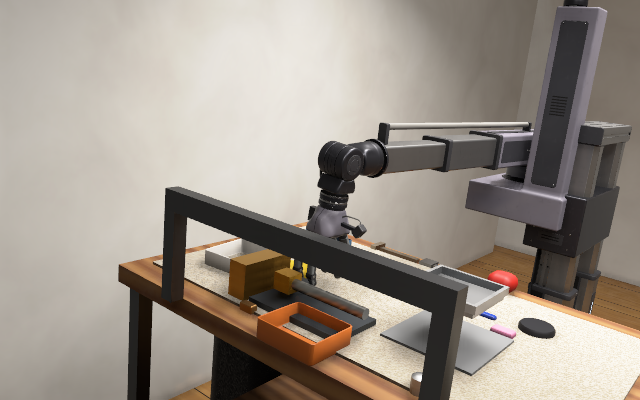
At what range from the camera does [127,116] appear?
182.2 centimetres

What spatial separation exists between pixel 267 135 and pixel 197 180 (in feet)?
1.230

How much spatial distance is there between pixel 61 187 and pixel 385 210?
1.836 m

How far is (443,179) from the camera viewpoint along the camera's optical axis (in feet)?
11.848

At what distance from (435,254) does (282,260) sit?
2.711 m

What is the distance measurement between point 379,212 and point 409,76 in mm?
736

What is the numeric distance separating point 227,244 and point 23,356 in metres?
0.853

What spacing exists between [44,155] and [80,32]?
36.5 centimetres

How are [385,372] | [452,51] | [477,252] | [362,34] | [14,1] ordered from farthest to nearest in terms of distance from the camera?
[477,252] → [452,51] → [362,34] → [14,1] → [385,372]

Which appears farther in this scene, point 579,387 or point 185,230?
point 185,230

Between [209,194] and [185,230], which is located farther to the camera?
[209,194]

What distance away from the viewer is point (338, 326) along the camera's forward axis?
1.019m

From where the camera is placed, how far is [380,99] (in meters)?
2.880

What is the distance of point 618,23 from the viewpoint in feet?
13.067

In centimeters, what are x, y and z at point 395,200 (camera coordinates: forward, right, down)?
(321.7, 42.0, 0.3)

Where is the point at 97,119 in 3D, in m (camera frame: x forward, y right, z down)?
(1.747, -0.673, -0.243)

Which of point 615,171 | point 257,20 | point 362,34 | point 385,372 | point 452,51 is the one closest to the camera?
point 385,372

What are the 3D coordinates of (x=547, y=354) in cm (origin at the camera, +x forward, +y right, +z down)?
(104.2, 41.0, 27.9)

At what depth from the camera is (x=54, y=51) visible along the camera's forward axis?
5.261 ft

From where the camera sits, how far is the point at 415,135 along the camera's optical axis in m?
3.224

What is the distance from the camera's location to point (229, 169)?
220.7 cm

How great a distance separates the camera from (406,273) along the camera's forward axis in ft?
2.486

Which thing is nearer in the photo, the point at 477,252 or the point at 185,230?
the point at 185,230
